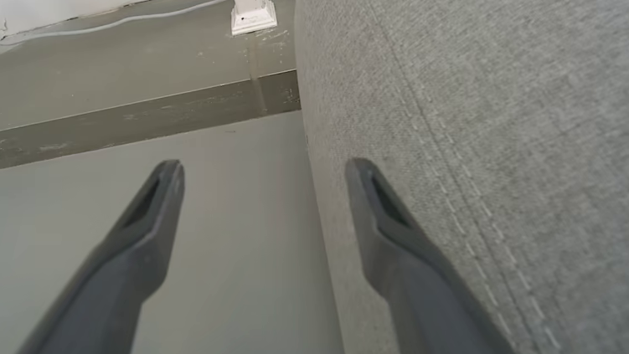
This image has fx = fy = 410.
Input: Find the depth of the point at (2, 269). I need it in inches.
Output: 18.8
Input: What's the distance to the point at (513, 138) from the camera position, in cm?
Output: 11.4
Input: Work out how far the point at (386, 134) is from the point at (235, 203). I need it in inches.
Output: 14.9
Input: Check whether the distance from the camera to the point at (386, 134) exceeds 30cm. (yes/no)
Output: No.
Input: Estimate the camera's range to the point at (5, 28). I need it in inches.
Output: 29.6
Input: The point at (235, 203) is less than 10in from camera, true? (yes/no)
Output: No.
